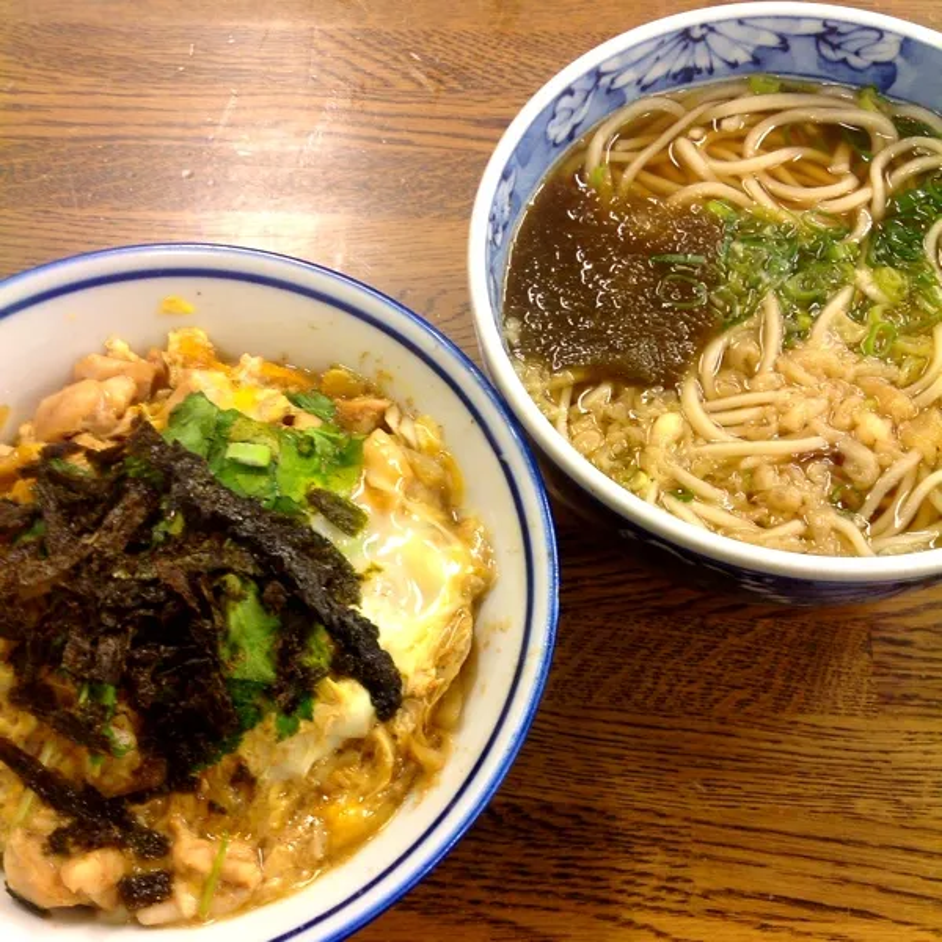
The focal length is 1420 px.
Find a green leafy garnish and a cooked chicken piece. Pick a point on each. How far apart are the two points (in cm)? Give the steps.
Green leafy garnish: at (267, 454), depth ~ 32.6 cm
Cooked chicken piece: at (83, 408), depth ~ 33.8 cm
Difference across the image ~ 4.7 cm
Depth difference = 33.8 - 32.6 = 1.2 cm
Distance = sqrt(difference across the image**2 + depth difference**2) = sqrt(4.7**2 + 1.2**2) = 4.9 cm
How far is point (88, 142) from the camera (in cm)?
44.4
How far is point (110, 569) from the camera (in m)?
0.307
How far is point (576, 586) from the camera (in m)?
0.371
